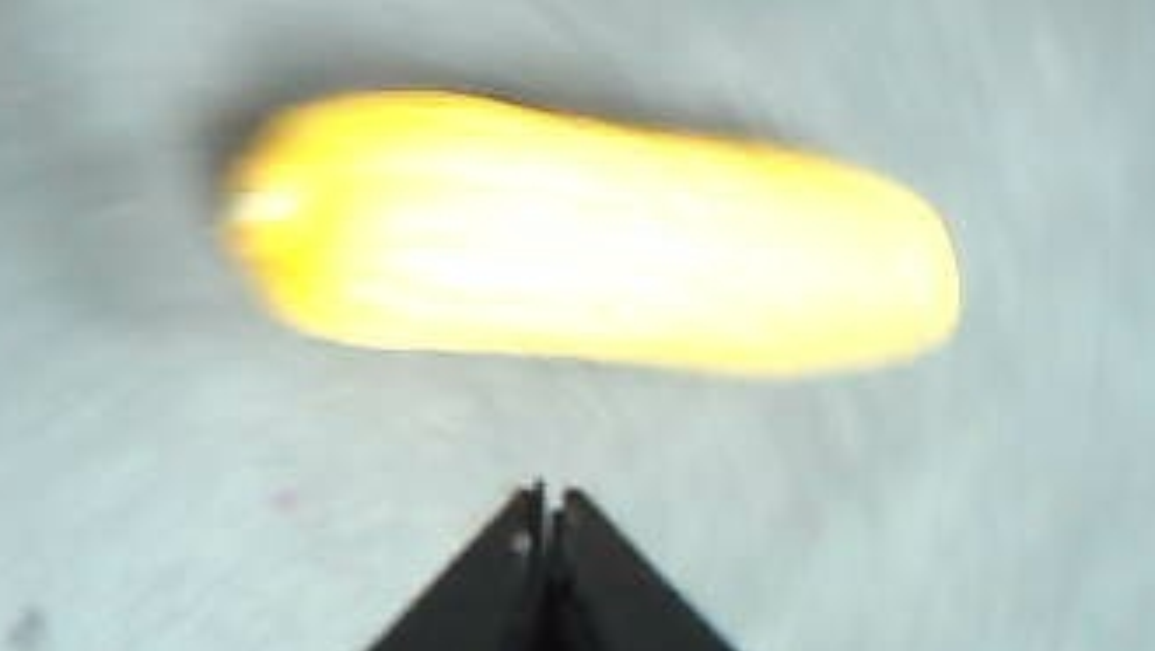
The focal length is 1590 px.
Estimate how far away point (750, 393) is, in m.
0.303
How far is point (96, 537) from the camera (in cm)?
25.1
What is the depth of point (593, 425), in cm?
28.9
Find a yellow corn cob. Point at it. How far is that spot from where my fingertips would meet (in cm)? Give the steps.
Where the fingertips would meet: at (546, 543), depth ≈ 13.3 cm
Yellow corn cob: at (393, 218), depth ≈ 23.8 cm
Ahead = object depth − fingertip depth = 23.8 − 13.3 = 10.5 cm
Right of the fingertips ≈ -2.3 cm
Down from the fingertips ≈ -2.7 cm
Distance = √(ahead² + right² + down²) = √(10.5² + (-2.3)² + (-2.7)²) = 11.1 cm
